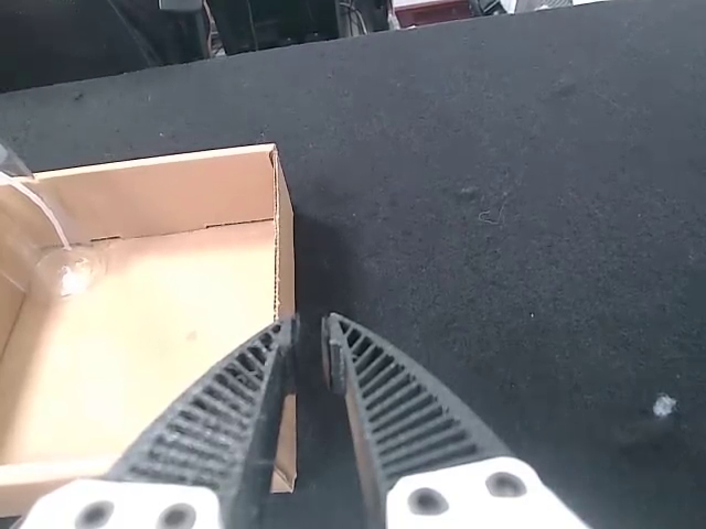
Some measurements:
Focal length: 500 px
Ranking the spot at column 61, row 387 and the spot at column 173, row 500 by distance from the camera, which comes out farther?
The spot at column 61, row 387 is further away.
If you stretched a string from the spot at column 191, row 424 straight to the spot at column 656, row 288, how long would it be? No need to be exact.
Around 22 centimetres, point to point.
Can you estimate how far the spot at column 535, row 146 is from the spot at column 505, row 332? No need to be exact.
Roughly 13 centimetres in a straight line.
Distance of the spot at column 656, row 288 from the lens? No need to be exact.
Depth: 23 centimetres.
